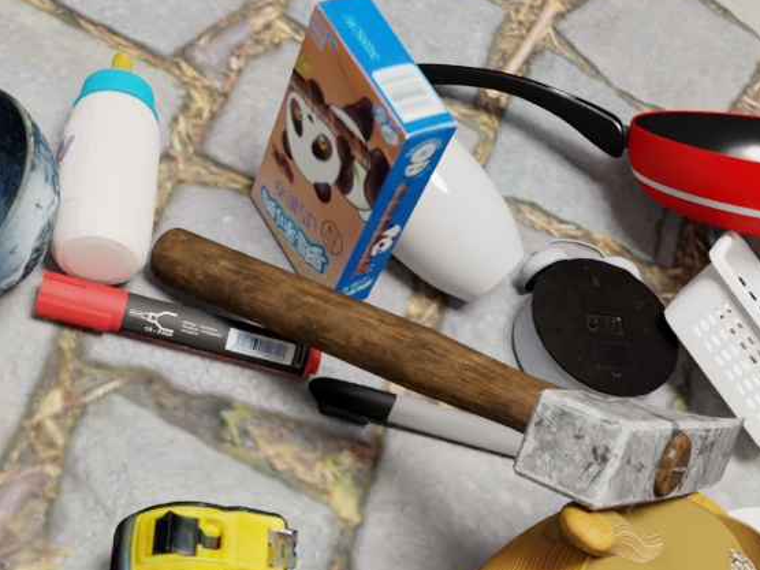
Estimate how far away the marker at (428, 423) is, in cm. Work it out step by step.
Edges: (310, 393), (523, 441)
Physical size parallel to the image plane ≈ 11.8 cm
Apparent size = √((523 − 310)² + (441 − 393)²) = 218 px
Focal length ≈ 1250 px
Depth = focal length × physical size ÷ apparent size = 1250 × 11.8 ÷ 218 = 67.7 cm
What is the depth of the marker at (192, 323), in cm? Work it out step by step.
Edges: (37, 292), (320, 361)
Physical size parallel to the image plane ≈ 15.0 cm
Apparent size = √((320 − 37)² + (361 − 292)²) = 291 px
Depth = focal length × physical size ÷ apparent size = 1250 × 15.0 ÷ 291 = 64.4 cm
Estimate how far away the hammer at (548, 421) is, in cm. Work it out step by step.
Edges: (152, 272), (725, 470)
Physical size parallel to the image plane ≈ 30.5 cm
Apparent size = √((725 − 152)² + (470 − 272)²) = 606 px
Depth = focal length × physical size ÷ apparent size = 1250 × 30.5 ÷ 606 = 62.9 cm
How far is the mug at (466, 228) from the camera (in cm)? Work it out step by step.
Edges: (482, 167), (423, 280)
Physical size parallel to the image plane ≈ 7.5 cm
Apparent size = √((482 − 423)² + (280 − 167)²) = 127 px
Depth = focal length × physical size ÷ apparent size = 1250 × 7.5 ÷ 127 = 73.8 cm
